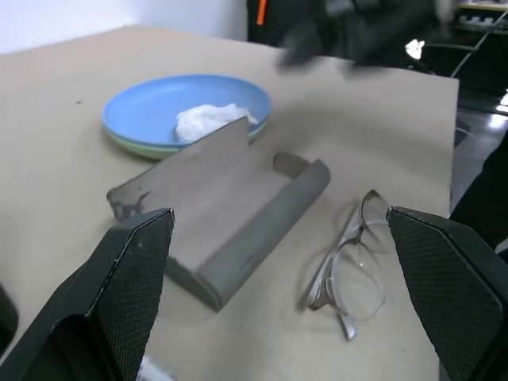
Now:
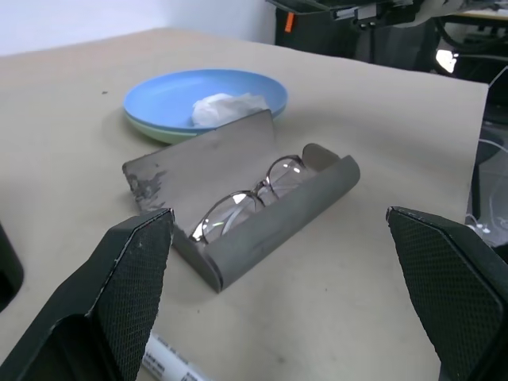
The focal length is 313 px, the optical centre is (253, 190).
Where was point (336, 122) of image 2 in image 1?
[317, 125]
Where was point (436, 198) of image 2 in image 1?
[418, 201]
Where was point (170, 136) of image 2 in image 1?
[153, 152]
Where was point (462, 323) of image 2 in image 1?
on the gripper
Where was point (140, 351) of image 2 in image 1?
on the gripper
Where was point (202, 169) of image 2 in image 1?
[187, 186]
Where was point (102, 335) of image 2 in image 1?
on the gripper
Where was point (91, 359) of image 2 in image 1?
on the gripper
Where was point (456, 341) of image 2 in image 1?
on the gripper
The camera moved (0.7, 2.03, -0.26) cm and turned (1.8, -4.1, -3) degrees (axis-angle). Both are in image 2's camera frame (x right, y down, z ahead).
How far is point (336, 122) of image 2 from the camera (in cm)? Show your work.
Match in image 1: (317, 125)
Lens distortion: small
Corrected for the turn = (317, 125) rotated by (-1.8, 4.1, 3) degrees = (343, 138)
Disparity in y = 138 − 122 = 16 px
Pixels from centre = 138 − 190 = -52 px
Depth = (focal length × move down − pixels from centre × move ahead) ÷ disparity = (313 × 2.03 − (-52) × (-0.26)) ÷ 16 = (635.39 − 13.52) ÷ 16 = 621.87 ÷ 16 = 38.9 cm
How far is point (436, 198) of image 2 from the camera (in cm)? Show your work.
Match in image 1: (418, 201)
Lens distortion: small
Corrected for the turn = (418, 201) rotated by (-1.8, 4.1, 3) degrees = (447, 221)
Disparity in y = 221 − 198 = 23 px
Pixels from centre = 221 − 190 = 31 px
Depth = (focal length × move down − pixels from centre × move ahead) ÷ disparity = (313 × 2.03 − 31 × (-0.26)) ÷ 23 = (635.39 − (-8.06)) ÷ 23 = 643.45 ÷ 23 = 28.0 cm
